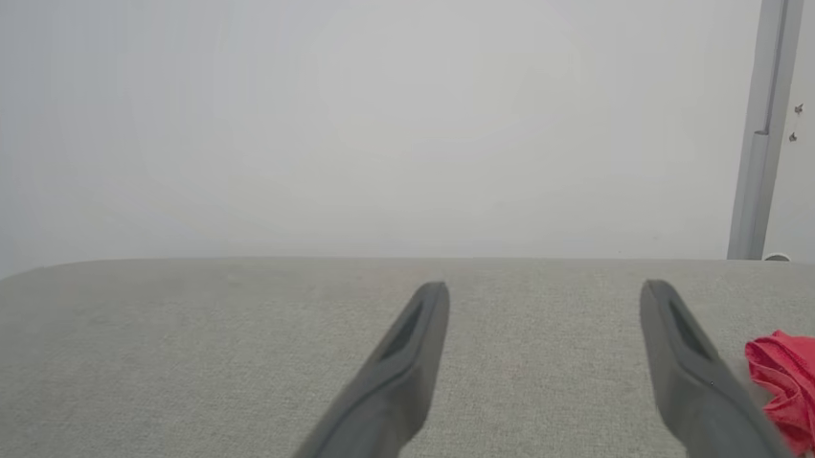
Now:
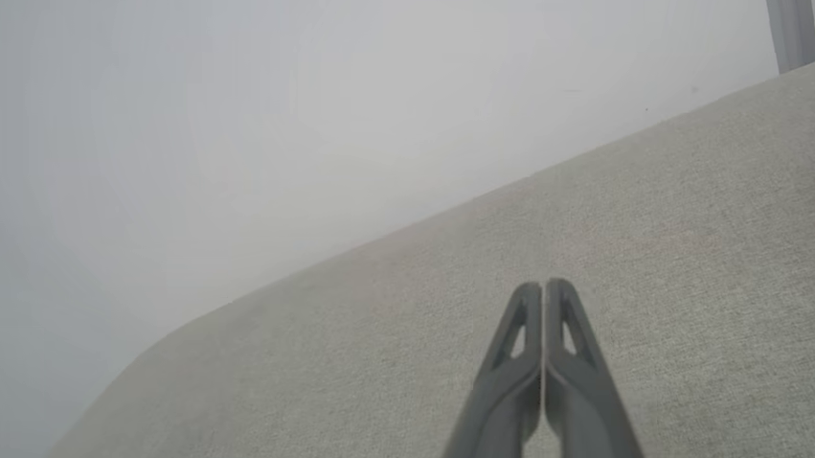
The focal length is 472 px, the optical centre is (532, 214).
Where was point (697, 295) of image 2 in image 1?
[599, 447]
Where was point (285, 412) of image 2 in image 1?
[164, 415]
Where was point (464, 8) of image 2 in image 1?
[486, 90]
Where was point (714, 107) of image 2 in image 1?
[665, 270]
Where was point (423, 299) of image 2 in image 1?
[346, 349]
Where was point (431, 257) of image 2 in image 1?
[367, 307]
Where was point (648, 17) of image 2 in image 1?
[636, 163]
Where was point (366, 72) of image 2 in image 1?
[373, 104]
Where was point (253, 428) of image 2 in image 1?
[122, 419]
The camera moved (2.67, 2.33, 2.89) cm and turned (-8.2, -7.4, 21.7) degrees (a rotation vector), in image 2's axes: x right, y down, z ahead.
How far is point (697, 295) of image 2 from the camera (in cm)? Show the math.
Same point in image 1: (599, 447)
Lens distortion: small
Corrected for the turn = (599, 447) rotated by (8.2, 7.4, -21.7) degrees = (725, 325)
Shift in y = 325 - 295 = 30 px
Pixels from centre = 325 - 214 = 111 px
Depth = (focal length * move down - pixels from centre * move ahead) / shift = (472 * 2.33 - 111 * 2.89) / 30 = (1099.76 - 320.79) / 30 = 778.97 / 30 = 26.0 cm
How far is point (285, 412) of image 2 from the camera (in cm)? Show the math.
Same point in image 1: (164, 415)
Lens distortion: too large to triangulate
Depth ≈ 33.3 cm
